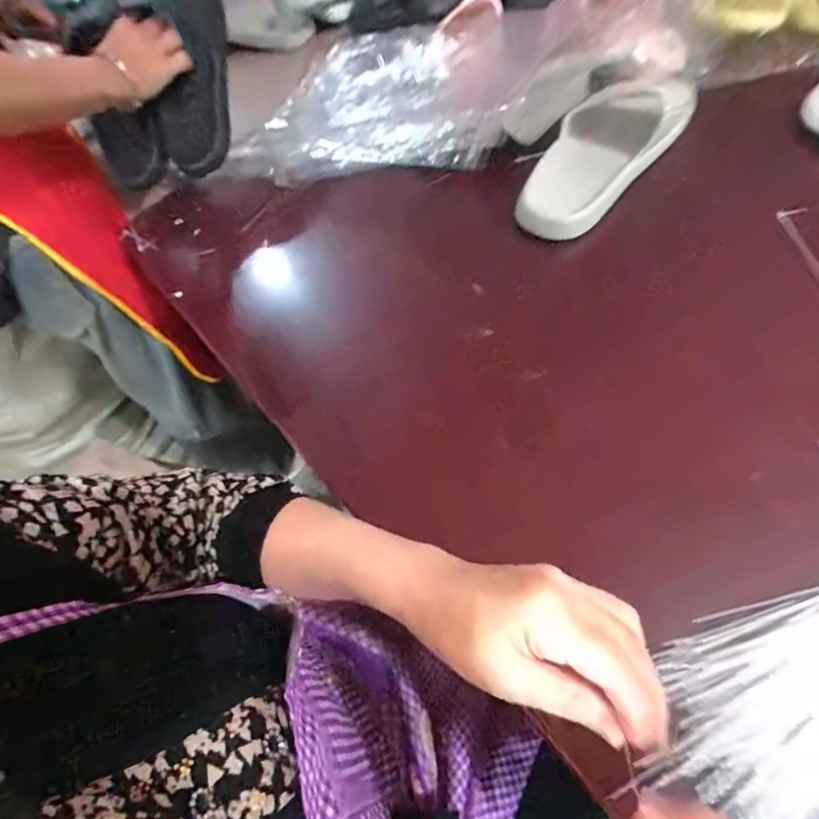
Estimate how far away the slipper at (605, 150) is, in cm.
48.0
